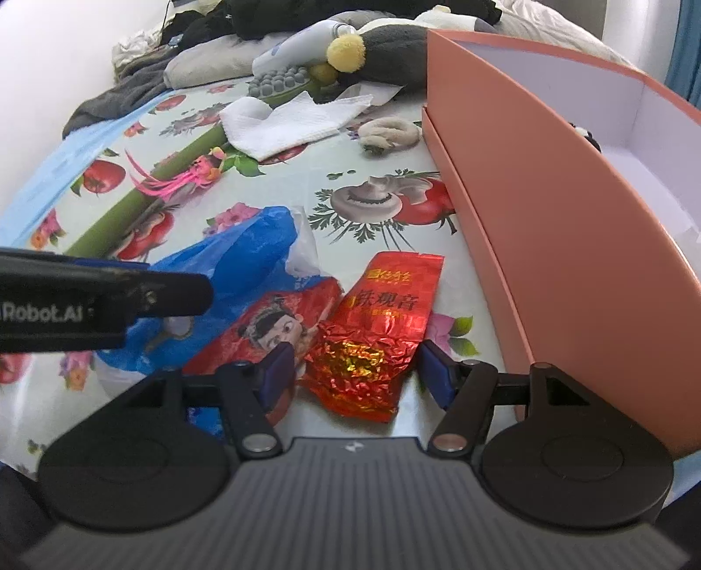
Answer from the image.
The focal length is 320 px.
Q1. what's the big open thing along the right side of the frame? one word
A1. box

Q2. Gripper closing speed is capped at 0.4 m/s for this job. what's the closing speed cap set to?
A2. 0.4 m/s

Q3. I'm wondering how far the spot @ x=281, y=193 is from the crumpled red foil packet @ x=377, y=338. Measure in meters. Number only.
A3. 0.186

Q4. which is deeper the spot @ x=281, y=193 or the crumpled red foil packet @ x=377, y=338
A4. spot @ x=281, y=193

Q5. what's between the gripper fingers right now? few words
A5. a shiny red foil packet

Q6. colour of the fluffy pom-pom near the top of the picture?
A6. pale yellow

